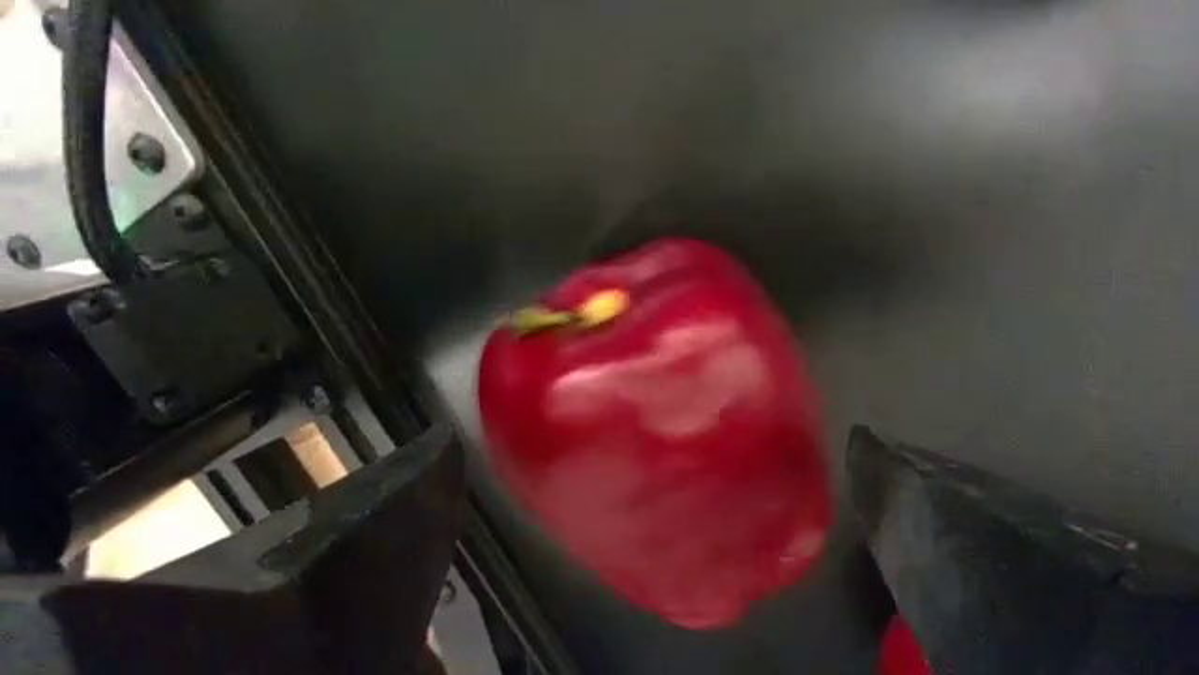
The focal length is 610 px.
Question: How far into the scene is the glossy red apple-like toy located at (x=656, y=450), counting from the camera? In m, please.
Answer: About 0.115 metres

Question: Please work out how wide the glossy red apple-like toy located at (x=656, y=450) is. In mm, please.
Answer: About 64 millimetres

